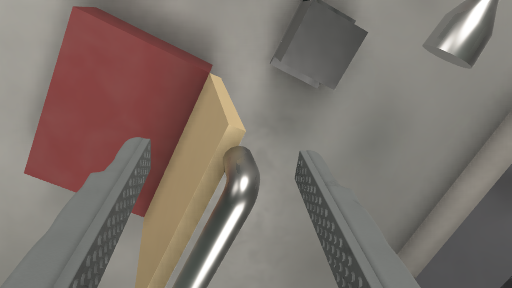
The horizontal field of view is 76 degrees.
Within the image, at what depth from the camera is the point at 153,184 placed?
357mm

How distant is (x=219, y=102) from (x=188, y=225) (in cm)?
9.0

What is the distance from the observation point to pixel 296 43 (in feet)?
1.00

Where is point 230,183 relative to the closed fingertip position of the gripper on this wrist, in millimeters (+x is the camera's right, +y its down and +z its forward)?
(1, 14, 18)

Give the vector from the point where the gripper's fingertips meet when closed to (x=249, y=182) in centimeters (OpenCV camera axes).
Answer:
(1.2, 1.4, 1.7)

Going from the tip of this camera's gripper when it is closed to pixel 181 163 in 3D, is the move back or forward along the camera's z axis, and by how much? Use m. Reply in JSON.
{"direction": "forward", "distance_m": 0.122}

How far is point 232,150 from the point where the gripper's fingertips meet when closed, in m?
0.04

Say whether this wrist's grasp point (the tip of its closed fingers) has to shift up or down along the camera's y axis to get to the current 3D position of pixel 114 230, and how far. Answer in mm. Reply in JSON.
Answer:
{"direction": "down", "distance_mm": 20}

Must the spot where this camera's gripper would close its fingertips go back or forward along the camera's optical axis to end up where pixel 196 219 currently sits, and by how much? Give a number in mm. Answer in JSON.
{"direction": "forward", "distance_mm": 61}

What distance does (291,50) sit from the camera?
1.003ft

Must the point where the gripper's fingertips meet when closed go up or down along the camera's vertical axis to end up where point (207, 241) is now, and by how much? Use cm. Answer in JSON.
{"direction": "down", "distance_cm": 4.9}

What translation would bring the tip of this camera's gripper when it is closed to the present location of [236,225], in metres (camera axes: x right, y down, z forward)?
(0.004, 0.039, 0.021)

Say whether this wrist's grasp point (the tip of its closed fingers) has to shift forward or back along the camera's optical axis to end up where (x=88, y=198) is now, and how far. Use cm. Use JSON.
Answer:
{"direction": "back", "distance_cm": 6.1}

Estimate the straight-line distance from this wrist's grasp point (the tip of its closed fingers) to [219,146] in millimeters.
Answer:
42

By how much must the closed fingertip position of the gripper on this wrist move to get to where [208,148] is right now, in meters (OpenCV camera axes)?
(-0.017, -0.005, 0.059)

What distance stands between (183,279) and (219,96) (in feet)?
0.43

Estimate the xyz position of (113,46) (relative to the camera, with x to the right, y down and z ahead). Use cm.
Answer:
(-13.1, -8.9, 30.3)

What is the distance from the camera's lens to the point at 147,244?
0.989ft

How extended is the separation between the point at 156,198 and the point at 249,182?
18.9 cm

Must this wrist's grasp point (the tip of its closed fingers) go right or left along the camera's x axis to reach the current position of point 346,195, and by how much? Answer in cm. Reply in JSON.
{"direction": "right", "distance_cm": 5.1}
